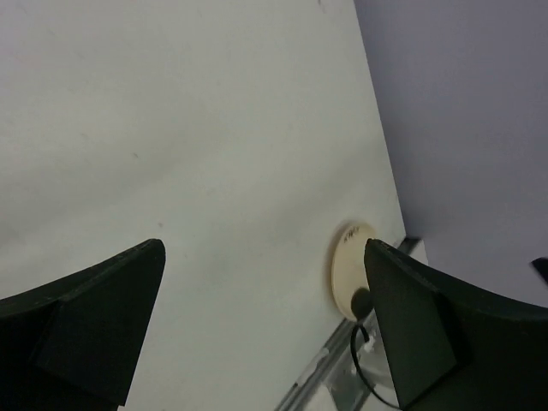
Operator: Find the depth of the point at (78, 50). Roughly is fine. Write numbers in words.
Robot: Two hundred forty-nine millimetres
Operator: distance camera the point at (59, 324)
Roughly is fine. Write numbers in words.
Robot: Seventy-nine millimetres
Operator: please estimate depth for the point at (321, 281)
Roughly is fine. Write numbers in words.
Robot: Four hundred seventy-four millimetres
